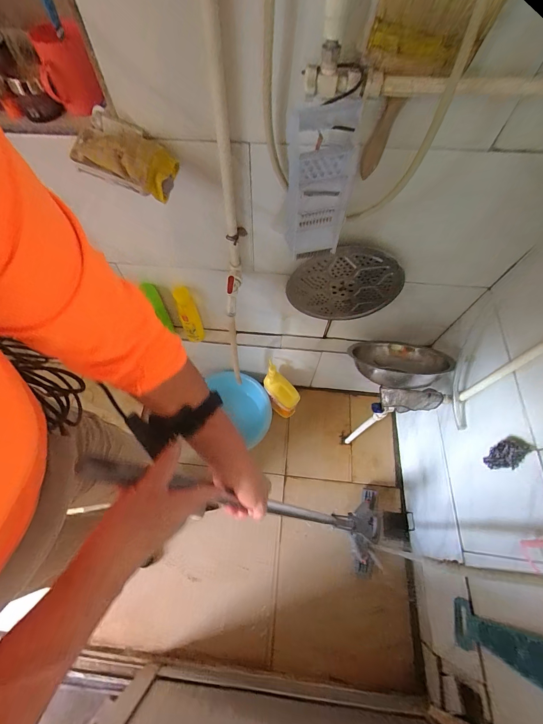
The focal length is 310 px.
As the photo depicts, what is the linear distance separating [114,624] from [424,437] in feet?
3.809

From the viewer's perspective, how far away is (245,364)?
3.875 ft

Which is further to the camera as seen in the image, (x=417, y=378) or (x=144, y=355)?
(x=417, y=378)

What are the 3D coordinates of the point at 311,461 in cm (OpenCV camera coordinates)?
(15.7, 40.3, 120.3)

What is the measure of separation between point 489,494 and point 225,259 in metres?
0.900

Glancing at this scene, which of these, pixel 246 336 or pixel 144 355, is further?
pixel 246 336

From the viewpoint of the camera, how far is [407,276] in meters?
0.813

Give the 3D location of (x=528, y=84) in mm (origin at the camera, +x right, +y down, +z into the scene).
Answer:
(335, -361, 457)

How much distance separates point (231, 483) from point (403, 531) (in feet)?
3.178

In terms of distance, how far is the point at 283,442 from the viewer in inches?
47.26

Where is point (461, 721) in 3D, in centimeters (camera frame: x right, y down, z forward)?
(45.9, 87.6, 69.9)

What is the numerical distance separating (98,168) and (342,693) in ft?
4.495

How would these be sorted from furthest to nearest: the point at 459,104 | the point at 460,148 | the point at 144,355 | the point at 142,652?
the point at 142,652 > the point at 460,148 > the point at 459,104 > the point at 144,355

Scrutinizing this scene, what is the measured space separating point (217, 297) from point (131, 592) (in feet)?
3.200

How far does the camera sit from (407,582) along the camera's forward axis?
97.2 centimetres

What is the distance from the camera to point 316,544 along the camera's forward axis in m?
0.990

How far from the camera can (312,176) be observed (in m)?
0.527

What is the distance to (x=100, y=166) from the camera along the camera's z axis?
1.658 feet

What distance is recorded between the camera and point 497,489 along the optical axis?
2.553ft

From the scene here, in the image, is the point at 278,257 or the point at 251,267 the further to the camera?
the point at 251,267

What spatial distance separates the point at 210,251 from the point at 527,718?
4.261 ft

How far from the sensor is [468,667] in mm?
776

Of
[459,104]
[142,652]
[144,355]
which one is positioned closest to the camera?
[144,355]
